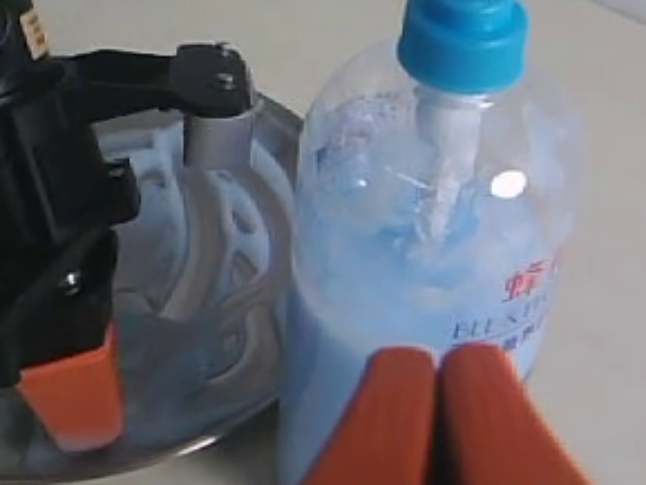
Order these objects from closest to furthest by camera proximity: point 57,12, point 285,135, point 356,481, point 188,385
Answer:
point 356,481, point 188,385, point 285,135, point 57,12

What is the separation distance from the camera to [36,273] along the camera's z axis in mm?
368

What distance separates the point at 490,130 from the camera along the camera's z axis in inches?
11.95

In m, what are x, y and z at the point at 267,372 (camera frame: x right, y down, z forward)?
(-0.023, 0.054, 0.475)

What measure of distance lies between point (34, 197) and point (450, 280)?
0.464 ft

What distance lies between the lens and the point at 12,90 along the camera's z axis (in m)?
0.36

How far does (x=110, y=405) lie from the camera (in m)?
0.41

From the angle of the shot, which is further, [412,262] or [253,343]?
[253,343]

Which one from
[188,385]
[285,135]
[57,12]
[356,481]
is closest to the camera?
[356,481]

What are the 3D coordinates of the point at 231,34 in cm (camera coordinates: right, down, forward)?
(-5.5, -12.3, 65.3)

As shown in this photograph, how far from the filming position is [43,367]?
0.37 meters

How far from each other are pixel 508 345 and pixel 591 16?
0.42 meters

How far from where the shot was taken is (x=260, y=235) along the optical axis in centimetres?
53.8

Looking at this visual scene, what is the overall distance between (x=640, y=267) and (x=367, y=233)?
0.26 metres

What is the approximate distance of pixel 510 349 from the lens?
13.29 inches

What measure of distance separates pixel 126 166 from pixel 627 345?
0.787ft

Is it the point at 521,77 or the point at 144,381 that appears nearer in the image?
the point at 521,77

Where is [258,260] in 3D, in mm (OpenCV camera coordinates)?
(-30, 8, 526)

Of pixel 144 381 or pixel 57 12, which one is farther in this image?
pixel 57 12

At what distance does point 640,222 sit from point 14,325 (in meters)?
0.33

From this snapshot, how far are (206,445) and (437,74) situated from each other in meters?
0.21

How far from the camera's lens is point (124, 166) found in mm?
404

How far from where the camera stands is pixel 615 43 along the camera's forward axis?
679 millimetres
